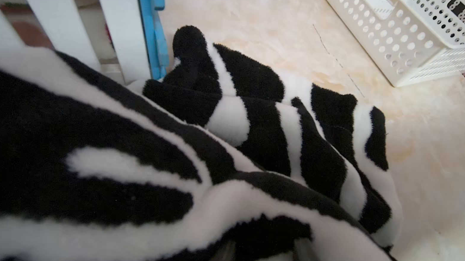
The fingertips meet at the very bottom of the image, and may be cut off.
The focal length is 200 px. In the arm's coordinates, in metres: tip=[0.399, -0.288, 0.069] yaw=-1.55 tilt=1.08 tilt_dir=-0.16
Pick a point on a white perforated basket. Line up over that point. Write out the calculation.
White perforated basket: pixel (394, 2)
Going straight down, the gripper lands at: (234, 260)
Error right in the picture ≈ 0.187 m
Error up in the picture ≈ 0.293 m
Picture right, in the arm's axes = (cos(yaw), sin(yaw)) = (cos(-1.55), sin(-1.55)) = (0.021, -1.000)
Picture up, in the arm's axes = (-sin(yaw), cos(yaw)) = (1.000, 0.021)
Move = error right × picture right + error up × picture up = 0.187 × (0.021, -1.000) + 0.293 × (1.000, 0.021) = (0.297, -0.181) m
Goal = tip + move = (0.399, -0.288) + (0.297, -0.181) = (0.696, -0.469) m
Length of the move = √(0.297² + (-0.181)²) = 0.348 m
Lined up already (within 0.02 m)? 0.348 ≥ 0.02, so no
